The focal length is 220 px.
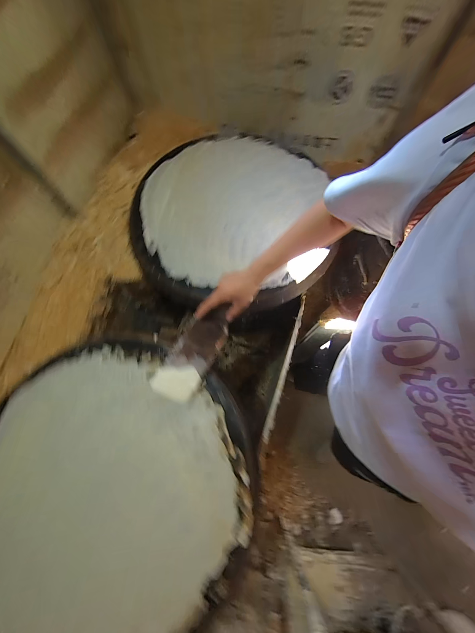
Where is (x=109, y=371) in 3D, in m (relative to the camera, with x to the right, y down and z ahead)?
(-0.300, 0.129, 0.523)

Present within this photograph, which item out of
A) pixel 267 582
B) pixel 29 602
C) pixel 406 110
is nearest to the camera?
pixel 29 602

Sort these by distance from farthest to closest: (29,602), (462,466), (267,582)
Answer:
(267,582) > (29,602) > (462,466)

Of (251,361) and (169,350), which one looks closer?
(169,350)

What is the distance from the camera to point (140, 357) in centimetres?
53.6

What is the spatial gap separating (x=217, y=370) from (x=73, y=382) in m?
0.58

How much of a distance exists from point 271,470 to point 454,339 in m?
1.12

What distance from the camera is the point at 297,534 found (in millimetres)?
916

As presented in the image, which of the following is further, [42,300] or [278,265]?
[42,300]

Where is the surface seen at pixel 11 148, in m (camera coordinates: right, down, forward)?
(-0.538, -0.402, 0.533)

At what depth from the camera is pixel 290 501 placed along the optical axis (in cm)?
98.6

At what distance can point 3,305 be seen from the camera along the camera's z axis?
0.61 m

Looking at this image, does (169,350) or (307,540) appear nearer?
(169,350)

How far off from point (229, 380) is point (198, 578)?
2.064ft

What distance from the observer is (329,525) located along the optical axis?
0.93 meters

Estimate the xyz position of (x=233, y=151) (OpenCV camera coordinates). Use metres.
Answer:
(-0.014, -0.517, 0.698)

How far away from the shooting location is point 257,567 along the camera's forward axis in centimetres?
88.6

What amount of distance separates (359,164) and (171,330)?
1.13 m

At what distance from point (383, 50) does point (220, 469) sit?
1.36 meters

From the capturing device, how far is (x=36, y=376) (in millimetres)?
519

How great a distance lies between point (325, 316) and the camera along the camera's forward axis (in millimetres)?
1032

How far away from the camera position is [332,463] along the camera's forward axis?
1.03m

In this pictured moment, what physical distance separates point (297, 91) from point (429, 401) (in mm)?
1169
